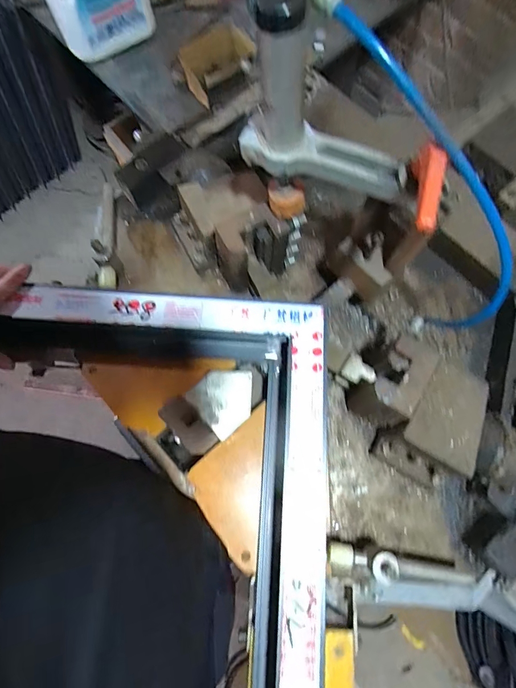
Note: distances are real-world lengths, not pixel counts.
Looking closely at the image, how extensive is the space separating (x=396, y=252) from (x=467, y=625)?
1.294 m

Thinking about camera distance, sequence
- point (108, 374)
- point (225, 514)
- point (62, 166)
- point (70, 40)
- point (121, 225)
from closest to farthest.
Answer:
1. point (225, 514)
2. point (108, 374)
3. point (121, 225)
4. point (70, 40)
5. point (62, 166)

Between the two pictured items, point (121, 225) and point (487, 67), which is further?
point (487, 67)

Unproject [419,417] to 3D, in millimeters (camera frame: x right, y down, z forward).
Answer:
(179, 81, 420)

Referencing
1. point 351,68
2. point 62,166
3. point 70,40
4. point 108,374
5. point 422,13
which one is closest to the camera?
point 108,374

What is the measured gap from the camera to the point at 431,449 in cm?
41.2

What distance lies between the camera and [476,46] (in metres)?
1.118

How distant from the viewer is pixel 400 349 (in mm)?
414

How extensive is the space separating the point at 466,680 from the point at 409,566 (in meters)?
1.114

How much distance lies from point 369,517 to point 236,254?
1.207 feet

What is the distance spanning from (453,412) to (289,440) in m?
0.187

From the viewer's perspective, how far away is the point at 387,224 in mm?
400

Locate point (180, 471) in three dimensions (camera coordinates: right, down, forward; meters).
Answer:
(-0.100, 0.165, 0.488)

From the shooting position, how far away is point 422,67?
1.228 m

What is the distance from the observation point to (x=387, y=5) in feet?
3.099

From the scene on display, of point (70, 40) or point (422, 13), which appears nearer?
point (70, 40)

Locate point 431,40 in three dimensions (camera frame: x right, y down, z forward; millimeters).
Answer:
(526, -919, 1145)

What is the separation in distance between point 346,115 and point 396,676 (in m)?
1.546

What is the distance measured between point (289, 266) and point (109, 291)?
257mm

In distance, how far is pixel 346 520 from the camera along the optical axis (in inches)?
18.76

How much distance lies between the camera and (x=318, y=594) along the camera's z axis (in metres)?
0.393

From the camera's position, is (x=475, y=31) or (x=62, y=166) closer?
(x=475, y=31)

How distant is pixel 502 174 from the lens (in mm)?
602
